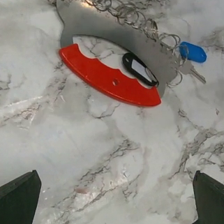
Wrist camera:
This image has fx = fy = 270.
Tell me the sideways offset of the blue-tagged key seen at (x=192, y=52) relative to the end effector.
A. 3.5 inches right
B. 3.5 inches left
A
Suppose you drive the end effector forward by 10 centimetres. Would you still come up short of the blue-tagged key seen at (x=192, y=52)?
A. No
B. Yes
B
